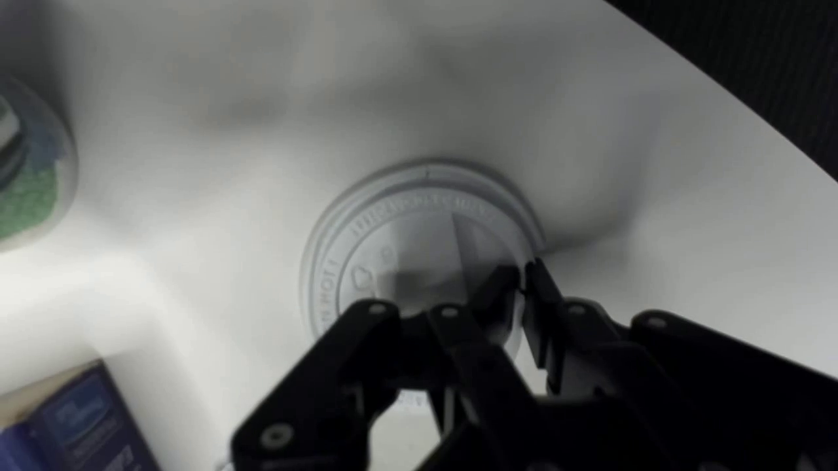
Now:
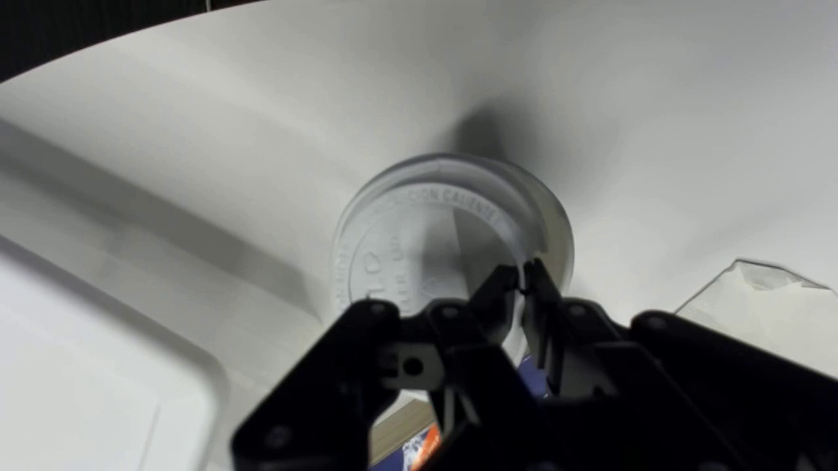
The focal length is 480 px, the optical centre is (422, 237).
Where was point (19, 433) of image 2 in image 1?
out of view
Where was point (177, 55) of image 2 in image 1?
out of view
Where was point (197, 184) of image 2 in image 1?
out of view
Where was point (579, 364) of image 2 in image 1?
on the gripper
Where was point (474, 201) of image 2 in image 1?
moved
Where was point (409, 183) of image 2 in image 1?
moved
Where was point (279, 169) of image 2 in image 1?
out of view
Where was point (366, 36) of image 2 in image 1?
out of view
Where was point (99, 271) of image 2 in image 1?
out of view
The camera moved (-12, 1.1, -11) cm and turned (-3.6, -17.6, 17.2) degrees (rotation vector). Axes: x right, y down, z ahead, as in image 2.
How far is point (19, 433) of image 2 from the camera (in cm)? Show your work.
Match in image 1: out of view, so can't triangulate
Depth by eye ~ 23.2 cm
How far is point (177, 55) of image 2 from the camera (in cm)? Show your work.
Match in image 1: out of view, so can't triangulate
Depth by eye ~ 30.4 cm
